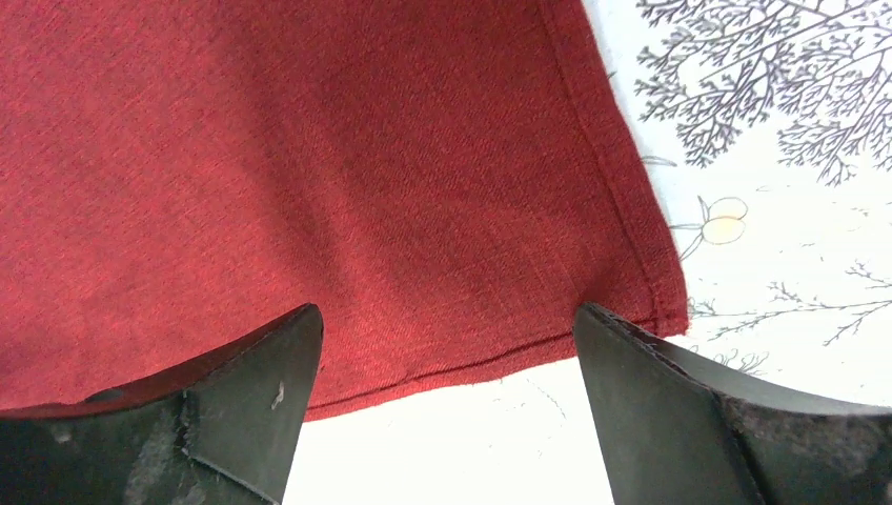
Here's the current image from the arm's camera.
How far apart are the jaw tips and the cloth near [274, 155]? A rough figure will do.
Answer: 7 cm away.
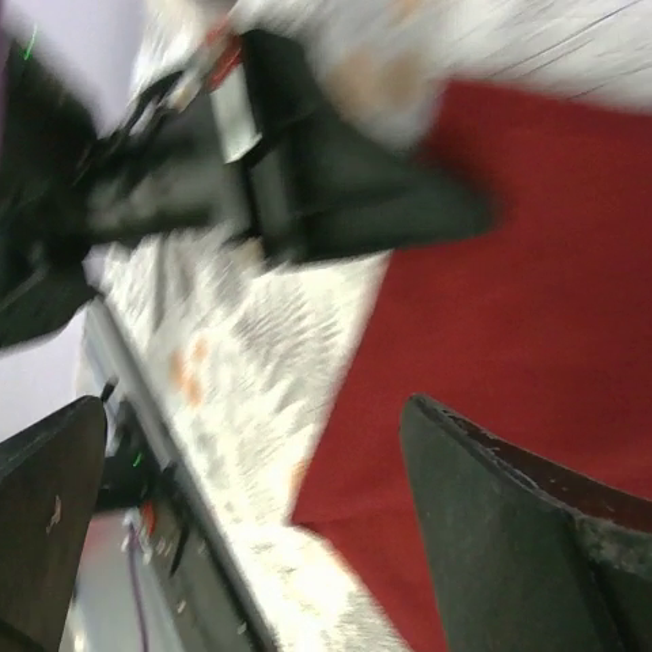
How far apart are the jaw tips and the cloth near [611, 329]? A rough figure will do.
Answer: 13 cm away.
